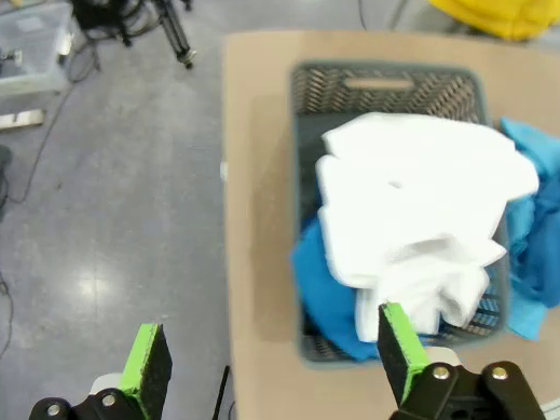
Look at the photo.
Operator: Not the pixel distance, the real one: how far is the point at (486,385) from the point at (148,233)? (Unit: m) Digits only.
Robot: 1.37
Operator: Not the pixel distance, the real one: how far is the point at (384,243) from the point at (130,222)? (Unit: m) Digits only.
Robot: 1.22
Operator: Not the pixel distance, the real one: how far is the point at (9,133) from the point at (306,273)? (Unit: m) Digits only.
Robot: 1.65
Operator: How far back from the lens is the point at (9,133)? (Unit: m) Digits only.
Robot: 1.39
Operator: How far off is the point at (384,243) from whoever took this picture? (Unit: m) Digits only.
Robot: 0.31
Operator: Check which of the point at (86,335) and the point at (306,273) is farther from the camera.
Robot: point at (86,335)
